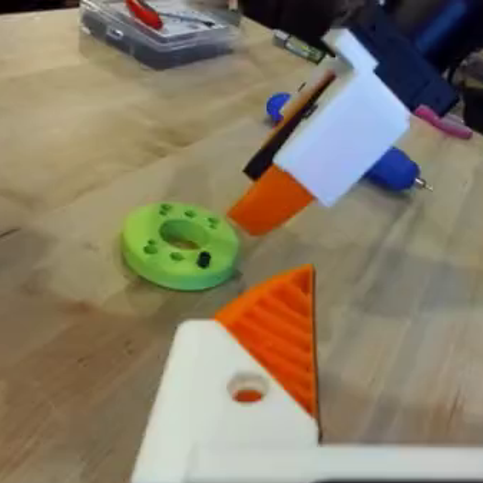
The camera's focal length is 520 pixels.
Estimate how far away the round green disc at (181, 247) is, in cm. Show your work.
True span ≈ 8.5 cm
Opposite edges: (122, 247), (238, 247)
Span in pixels = 238 − 122 = 116 px
Distance from the camera = focal length × true span ÷ span in pixels = 520 × 8.5 ÷ 116 = 38.1 cm
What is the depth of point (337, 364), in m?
0.378
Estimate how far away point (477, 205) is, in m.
0.676
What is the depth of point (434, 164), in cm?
73.9
